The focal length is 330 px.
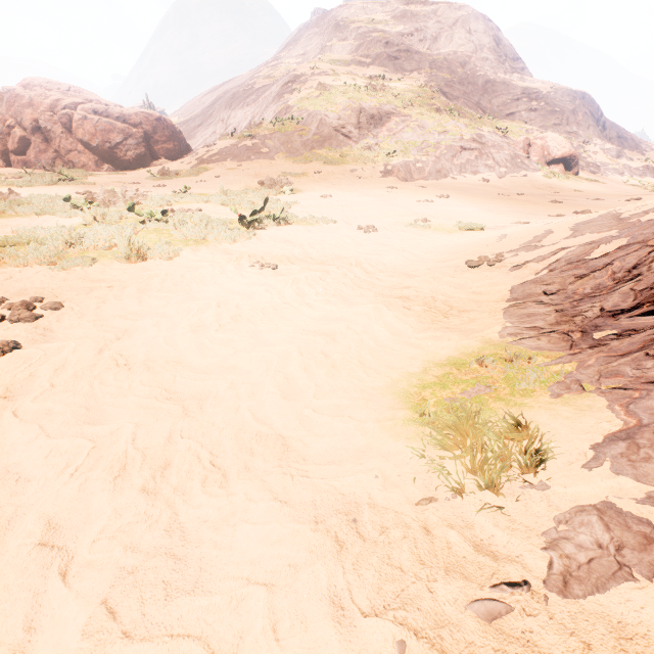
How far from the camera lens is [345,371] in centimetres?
269

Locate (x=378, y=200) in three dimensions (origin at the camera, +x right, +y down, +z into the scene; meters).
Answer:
(1.96, -4.79, 12.41)

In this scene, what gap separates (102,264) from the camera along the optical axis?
4.92m

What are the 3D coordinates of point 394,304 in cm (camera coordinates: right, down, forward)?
(83, -28, 398)

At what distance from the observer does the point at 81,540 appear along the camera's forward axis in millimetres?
1508

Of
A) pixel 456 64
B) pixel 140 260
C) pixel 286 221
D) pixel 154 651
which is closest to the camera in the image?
pixel 154 651

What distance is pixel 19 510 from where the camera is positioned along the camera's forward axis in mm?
1629

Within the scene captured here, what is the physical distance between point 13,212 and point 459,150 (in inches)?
926

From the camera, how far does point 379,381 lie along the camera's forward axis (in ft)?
8.23

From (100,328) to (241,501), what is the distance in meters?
2.60

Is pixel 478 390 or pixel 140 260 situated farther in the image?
pixel 140 260

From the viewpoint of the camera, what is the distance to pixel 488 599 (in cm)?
104

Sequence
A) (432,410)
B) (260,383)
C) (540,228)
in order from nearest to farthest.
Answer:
(432,410) → (260,383) → (540,228)

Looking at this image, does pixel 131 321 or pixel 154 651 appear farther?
pixel 131 321

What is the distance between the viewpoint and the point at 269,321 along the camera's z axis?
3.51 m

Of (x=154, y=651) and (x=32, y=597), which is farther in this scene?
(x=32, y=597)

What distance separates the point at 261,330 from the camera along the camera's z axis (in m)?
3.35

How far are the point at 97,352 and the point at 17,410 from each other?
2.43ft

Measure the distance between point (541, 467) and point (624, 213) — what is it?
17.9 feet

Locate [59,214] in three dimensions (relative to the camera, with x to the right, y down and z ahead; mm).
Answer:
(-6569, -2776, 8039)

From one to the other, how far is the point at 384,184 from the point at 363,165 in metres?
3.31

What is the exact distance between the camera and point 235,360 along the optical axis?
9.25 feet

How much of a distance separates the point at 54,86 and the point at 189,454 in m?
27.9
